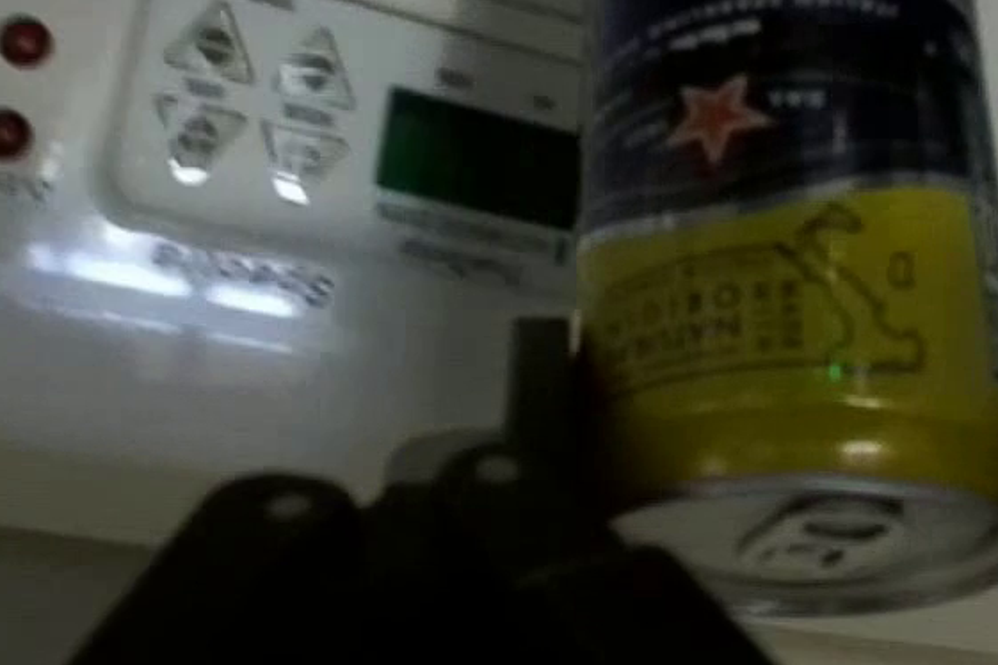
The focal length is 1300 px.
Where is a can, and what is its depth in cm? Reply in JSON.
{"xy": [797, 290], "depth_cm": 14.7}
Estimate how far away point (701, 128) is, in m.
0.161
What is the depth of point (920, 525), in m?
0.146
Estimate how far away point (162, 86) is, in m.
0.252
